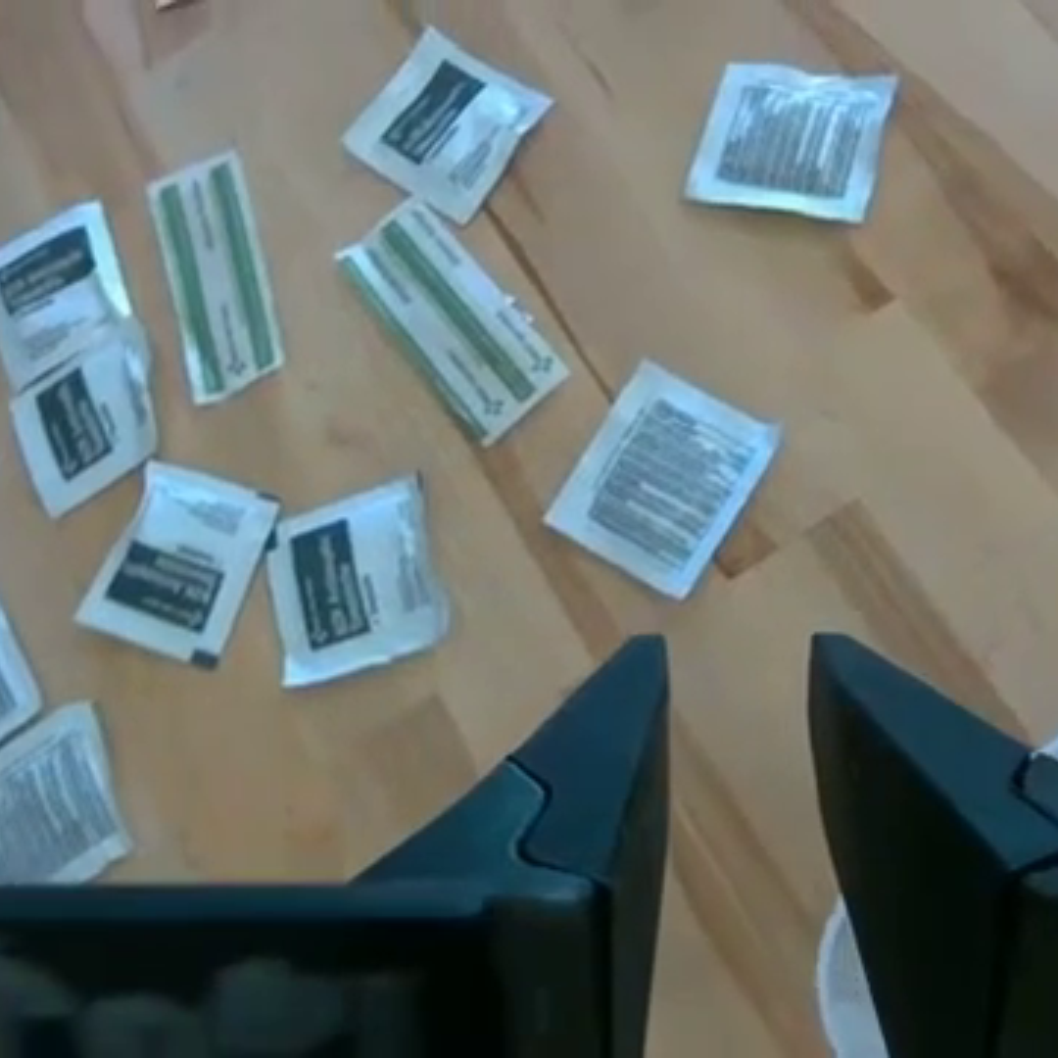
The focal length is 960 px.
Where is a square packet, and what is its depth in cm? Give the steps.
Pixel: (659, 480)
Edges: (611, 565), (713, 397)
Size in the image = sqrt((713 - 611)^2 + (565 - 397)^2) = 197 px
Physical size: about 5.8 cm
Depth = focal length * physical size / size in the image = 960 * 5.8 / 197 = 28.3 cm
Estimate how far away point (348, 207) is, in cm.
32.2
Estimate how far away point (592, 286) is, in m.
0.300
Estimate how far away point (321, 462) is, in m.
0.301
